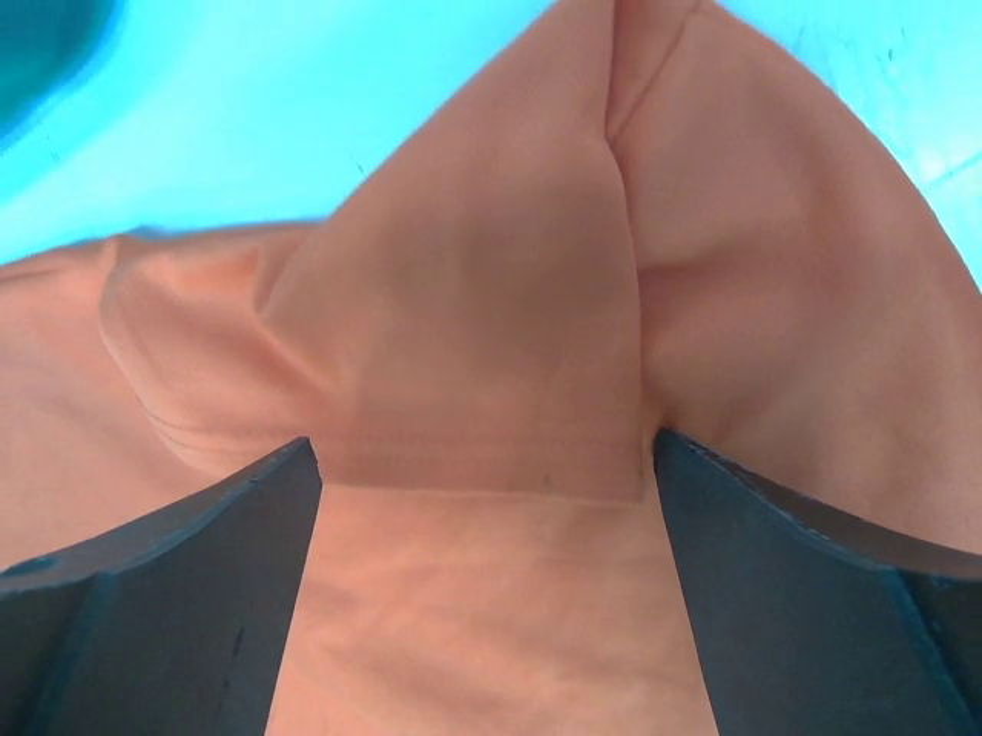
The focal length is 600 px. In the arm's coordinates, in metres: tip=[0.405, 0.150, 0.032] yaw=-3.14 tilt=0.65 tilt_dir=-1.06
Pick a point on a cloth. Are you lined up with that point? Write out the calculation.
Cloth: at (646, 230)
Spot straight below the gripper: (494, 439)
Error right in the image ≈ 0.034 m
Error up in the image ≈ 0.053 m
Image right, in the arm's axes = (cos(yaw), sin(yaw)) = (cos(-3.14), sin(-3.14)) = (-1.000, -0.002)
Image up, in the arm's axes = (-sin(yaw), cos(yaw)) = (0.002, -1.000)
Move = error right · image right + error up · image up = 0.034 · (-1.000, -0.002) + 0.053 · (0.002, -1.000) = (-0.034, -0.053) m
Goal = tip + move = (0.405, 0.150) + (-0.034, -0.053) = (0.371, 0.097) m
Distance to move = √((-0.034)² + (-0.053)²) = 0.063 m
Lined up (within 0.02 m)? 0.063 ≥ 0.02, so no
